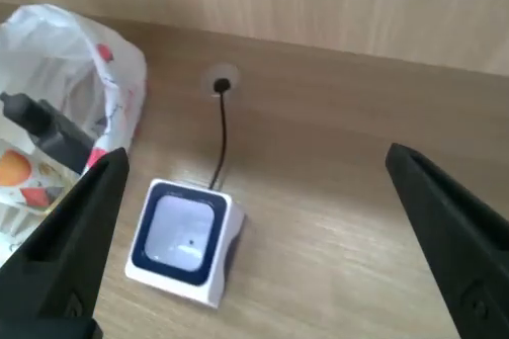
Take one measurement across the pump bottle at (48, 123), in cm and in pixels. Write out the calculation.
Actual size ≈ 4.6 cm
Opposite edges: (33, 142), (58, 111)
Apparent size = √((58 − 33)² + (142 − 111)²) = 40 px
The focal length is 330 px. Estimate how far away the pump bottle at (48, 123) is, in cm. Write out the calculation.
Distance from the camera = focal length × actual size ÷ apparent size = 330 × 4.6 ÷ 40 = 37.9 cm
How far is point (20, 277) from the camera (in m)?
0.071
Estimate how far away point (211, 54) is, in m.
0.504
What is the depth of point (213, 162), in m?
0.424
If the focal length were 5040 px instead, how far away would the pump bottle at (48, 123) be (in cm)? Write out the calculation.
Distance from the camera = focal length × actual size ÷ apparent size = 5040 × 4.6 ÷ 40 = 579.6 cm
